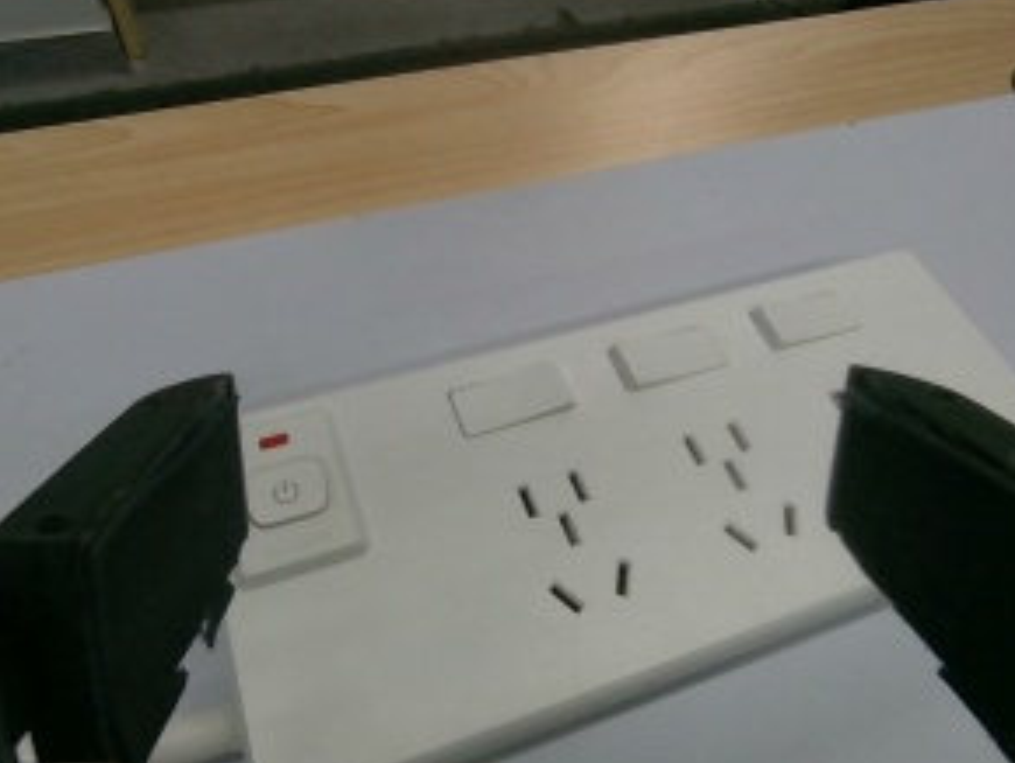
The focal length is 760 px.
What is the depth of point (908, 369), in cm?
20.5
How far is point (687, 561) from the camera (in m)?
0.170
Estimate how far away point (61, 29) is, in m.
1.262
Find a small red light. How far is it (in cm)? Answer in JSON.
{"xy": [278, 439], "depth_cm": 17.8}
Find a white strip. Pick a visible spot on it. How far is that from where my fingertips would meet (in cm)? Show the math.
Where the fingertips would meet: pixel (523, 418), depth ≈ 11.4 cm
White strip: pixel (628, 509), depth ≈ 17.7 cm
Ahead = object depth - fingertip depth = 17.7 - 11.4 = 6.3 cm
Right of the fingertips ≈ 3.0 cm
Down from the fingertips ≈ 2.5 cm
Total distance = sqrt(ahead^2 + right^2 + down^2) = sqrt(6.3^2 + 3.0^2 + 2.5^2) = 7.4 cm
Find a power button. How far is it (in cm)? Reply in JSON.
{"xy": [288, 491], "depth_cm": 17.1}
